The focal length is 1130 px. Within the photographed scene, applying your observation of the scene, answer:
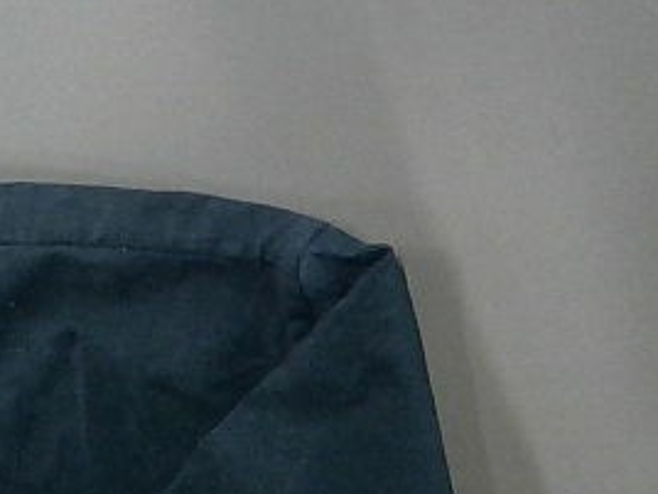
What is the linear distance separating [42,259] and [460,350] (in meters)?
0.127

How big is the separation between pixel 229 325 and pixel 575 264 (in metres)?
0.096

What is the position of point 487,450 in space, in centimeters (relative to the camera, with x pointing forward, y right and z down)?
(29.5, 4.0, 5.2)

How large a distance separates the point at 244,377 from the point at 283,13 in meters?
0.100

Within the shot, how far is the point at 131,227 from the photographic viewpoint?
320 millimetres

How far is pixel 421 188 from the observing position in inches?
11.39

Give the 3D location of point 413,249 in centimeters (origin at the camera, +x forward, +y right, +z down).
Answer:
(29.3, 2.1, 0.1)

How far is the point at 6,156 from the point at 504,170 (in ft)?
0.510

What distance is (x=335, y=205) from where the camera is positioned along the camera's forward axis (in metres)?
0.300

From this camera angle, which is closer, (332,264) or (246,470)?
(332,264)

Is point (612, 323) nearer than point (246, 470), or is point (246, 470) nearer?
point (612, 323)

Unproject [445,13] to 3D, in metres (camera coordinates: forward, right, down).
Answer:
(0.279, 0.028, -0.057)

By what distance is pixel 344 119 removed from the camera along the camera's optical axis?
294 millimetres

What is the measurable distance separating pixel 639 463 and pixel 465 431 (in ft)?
0.141

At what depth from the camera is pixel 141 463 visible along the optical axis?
13.23 inches

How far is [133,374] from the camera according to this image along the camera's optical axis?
332mm

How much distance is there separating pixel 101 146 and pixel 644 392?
163 millimetres

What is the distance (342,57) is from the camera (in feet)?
0.957

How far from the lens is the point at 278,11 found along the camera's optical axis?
29.7 cm

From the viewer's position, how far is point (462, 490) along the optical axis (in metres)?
0.300
